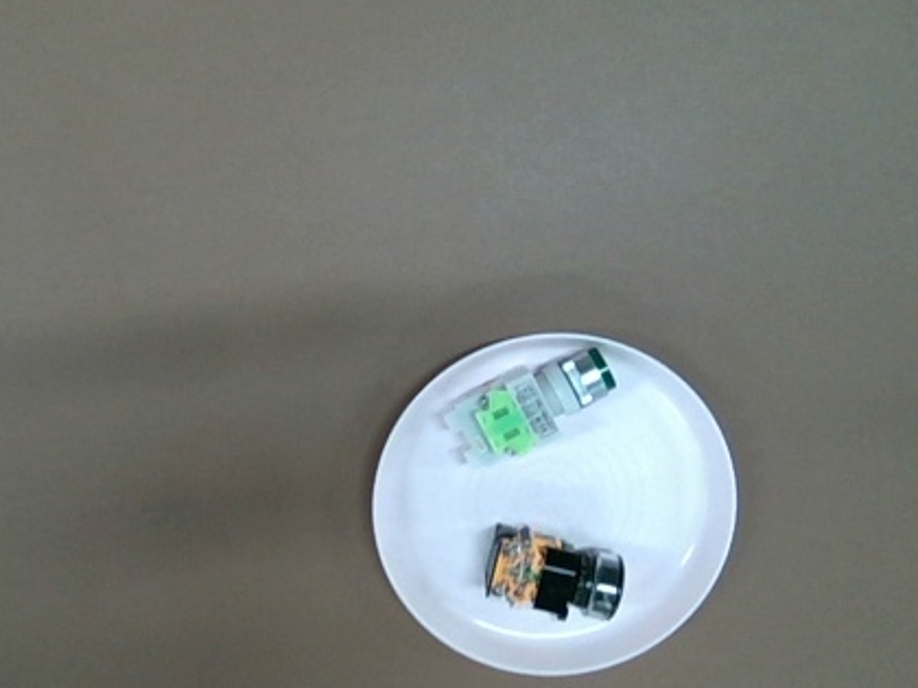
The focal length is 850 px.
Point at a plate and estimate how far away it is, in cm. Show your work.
Pixel: (634, 477)
Opposite edges: (372, 505), (735, 505)
Span in pixels = 735 − 372 = 363 px
True span ≈ 18.6 cm
Distance from the camera = focal length × true span ÷ span in pixels = 850 × 18.6 ÷ 363 = 43.6 cm
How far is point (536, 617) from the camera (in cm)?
46.3
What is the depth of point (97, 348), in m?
0.457
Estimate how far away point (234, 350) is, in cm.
45.1
